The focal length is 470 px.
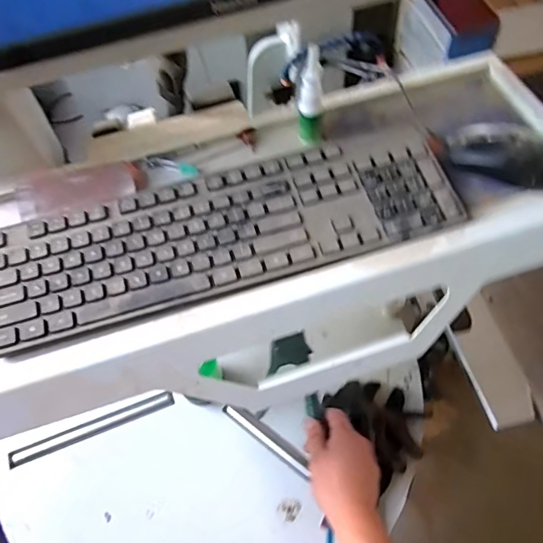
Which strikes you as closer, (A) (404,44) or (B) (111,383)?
(B) (111,383)

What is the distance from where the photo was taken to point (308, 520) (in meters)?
0.619

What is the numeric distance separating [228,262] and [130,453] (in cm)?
42.3

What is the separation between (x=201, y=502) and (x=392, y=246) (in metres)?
0.463

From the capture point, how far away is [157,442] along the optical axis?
0.692m

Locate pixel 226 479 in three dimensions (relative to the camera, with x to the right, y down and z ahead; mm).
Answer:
(-65, 298, 660)

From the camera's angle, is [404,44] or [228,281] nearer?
[228,281]

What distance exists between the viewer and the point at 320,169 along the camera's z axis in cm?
46.1

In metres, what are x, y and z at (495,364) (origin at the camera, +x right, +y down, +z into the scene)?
(0.316, 0.133, 0.658)

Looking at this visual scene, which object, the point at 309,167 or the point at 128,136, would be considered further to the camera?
the point at 128,136

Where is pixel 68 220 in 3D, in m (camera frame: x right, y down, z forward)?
(-0.191, -0.047, 0.444)

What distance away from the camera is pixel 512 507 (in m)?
1.341

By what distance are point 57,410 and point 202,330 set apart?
0.134 meters

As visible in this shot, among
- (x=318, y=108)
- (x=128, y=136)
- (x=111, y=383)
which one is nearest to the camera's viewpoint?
(x=111, y=383)

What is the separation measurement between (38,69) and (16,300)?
209mm

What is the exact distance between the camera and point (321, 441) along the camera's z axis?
1.765 ft

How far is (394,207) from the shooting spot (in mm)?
438

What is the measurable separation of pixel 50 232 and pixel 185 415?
379mm

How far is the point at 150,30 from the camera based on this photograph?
0.440 metres

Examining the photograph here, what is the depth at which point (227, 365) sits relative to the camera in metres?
0.406

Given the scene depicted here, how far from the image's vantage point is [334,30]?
2.742 feet

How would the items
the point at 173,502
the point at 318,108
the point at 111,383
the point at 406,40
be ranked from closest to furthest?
the point at 111,383, the point at 318,108, the point at 173,502, the point at 406,40

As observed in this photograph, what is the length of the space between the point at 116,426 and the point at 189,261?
41.3cm
